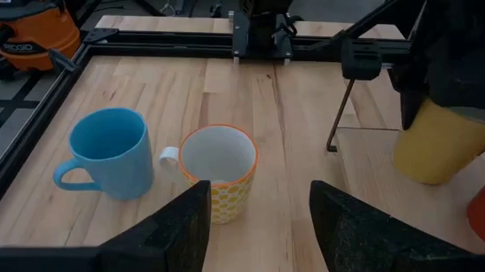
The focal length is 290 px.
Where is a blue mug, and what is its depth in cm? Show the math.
Pixel: (108, 139)
Edges: (101, 189), (116, 108)
Apparent span = √((116 − 101)² + (189 − 108)²) = 82 px
Physical span ≈ 10.3 cm
Depth = focal length × physical span ÷ apparent span = 290 × 10.3 ÷ 82 = 36.4 cm
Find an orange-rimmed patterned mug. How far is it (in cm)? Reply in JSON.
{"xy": [215, 157], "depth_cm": 33.7}
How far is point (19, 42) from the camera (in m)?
1.786
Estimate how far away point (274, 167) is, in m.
0.431
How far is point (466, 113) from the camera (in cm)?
27.8
